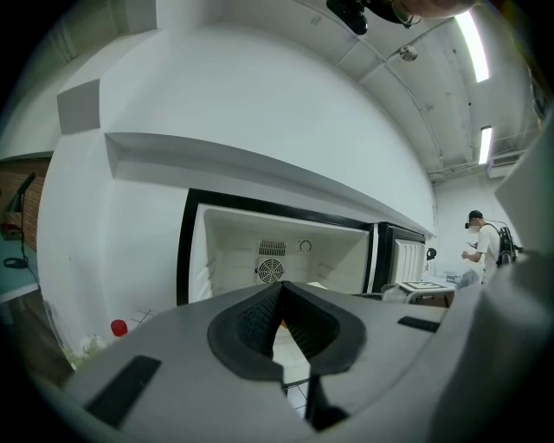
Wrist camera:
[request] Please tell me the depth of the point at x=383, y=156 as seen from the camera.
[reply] 85.6 centimeters
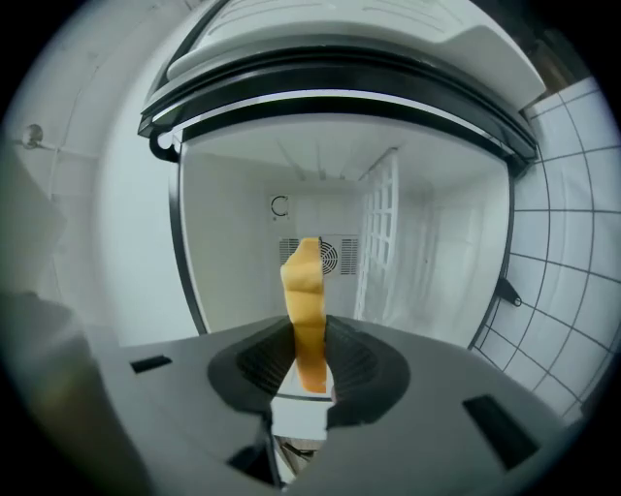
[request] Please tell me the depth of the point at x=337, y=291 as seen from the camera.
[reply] 34.7 centimeters
